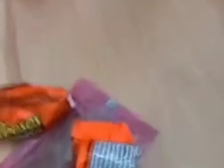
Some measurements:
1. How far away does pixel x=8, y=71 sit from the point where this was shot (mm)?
223 mm
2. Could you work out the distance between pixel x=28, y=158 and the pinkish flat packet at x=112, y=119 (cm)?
5.6 cm
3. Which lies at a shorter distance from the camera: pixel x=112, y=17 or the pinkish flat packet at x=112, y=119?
the pinkish flat packet at x=112, y=119
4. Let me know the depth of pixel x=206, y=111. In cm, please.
20.4 cm
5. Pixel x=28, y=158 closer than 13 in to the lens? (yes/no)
yes
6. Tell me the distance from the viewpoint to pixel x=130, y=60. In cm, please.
22.4 cm
